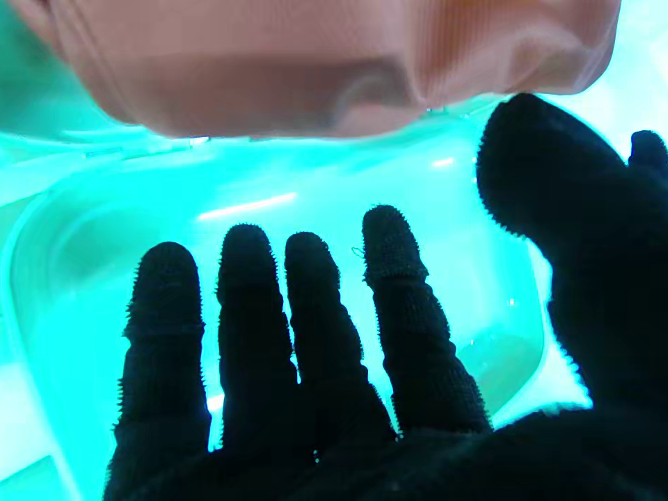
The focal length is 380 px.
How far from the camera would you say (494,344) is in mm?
325

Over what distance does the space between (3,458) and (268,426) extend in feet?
0.721

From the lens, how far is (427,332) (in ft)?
0.326

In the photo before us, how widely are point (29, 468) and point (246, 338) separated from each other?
0.666 ft

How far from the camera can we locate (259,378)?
0.096 meters

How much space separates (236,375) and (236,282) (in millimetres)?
27

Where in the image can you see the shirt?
[323,63]

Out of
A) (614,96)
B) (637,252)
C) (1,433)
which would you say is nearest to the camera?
(637,252)

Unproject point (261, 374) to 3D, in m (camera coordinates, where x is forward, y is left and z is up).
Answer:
(0.097, 0.018, -0.032)

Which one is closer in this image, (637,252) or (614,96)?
(637,252)

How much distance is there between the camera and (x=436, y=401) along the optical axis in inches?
3.63

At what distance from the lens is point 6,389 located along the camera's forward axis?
213mm

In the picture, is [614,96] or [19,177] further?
[614,96]

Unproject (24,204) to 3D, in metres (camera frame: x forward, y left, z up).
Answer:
(0.232, 0.188, 0.028)

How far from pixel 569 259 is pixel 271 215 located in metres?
0.219

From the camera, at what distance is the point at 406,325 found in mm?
100

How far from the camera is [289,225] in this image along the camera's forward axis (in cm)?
27.0

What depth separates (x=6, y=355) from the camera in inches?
8.45
